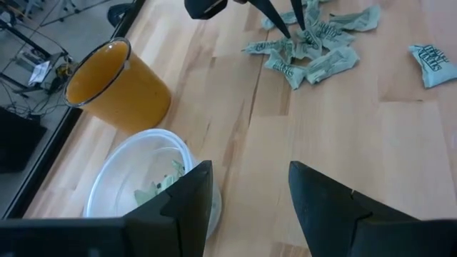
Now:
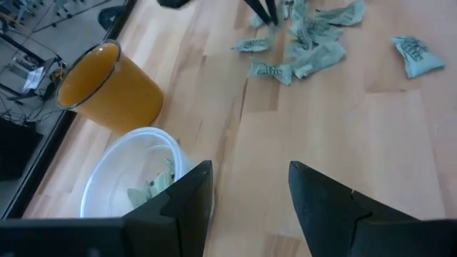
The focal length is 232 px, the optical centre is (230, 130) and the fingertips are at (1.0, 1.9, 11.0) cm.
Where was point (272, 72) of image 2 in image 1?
[283, 74]
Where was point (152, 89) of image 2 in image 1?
[160, 88]
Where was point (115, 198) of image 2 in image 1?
[121, 200]
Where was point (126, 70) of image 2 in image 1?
[135, 68]
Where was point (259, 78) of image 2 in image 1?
[270, 82]
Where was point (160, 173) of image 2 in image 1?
[167, 175]
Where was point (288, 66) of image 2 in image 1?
[301, 71]
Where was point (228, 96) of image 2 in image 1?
[238, 99]
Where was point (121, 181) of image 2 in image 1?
[127, 182]
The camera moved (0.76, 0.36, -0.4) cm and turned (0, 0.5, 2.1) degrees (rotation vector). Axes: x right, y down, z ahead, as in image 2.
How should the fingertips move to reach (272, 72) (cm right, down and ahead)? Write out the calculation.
Match in image 1: (283, 74)
Lens distortion: small
Without the rotation = (283, 74) rotated by (0, -0.5, -2.1) degrees = (279, 72)
Disparity in x = 279 - 272 = 7 px, too small to triangulate
Estimated depth ≈ 27.8 cm
Right of the camera = (x - centre x) * depth / focal length = (272 - 230) * 27.8 / 232 = 5.0 cm
Down from the camera = (y - centre y) * depth / focal length = (72 - 130) * 27.8 / 232 = -7.0 cm
Offset = (right, down, depth) - fingertips = (5.0, -7.0, 27.8) - (1.0, 1.9, 11.0) = (4.0, -8.9, 16.8) cm
Would closing now pinch that exact spot? no
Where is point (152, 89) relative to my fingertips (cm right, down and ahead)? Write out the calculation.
Match in image 1: (160, 88)
Lens distortion: small
Without the rotation = (160, 88) rotated by (0, -0.5, -2.1) degrees = (156, 91)
Disparity in x = 156 - 152 = 4 px, too small to triangulate
Estimated depth ≈ 33.4 cm
Right of the camera = (x - centre x) * depth / focal length = (152 - 230) * 33.4 / 232 = -11.2 cm
Down from the camera = (y - centre y) * depth / focal length = (89 - 130) * 33.4 / 232 = -5.9 cm
Offset = (right, down, depth) - fingertips = (-11.2, -5.9, 33.4) - (1.0, 1.9, 11.0) = (-12.2, -7.8, 22.4) cm
Would closing now pinch that exact spot? no
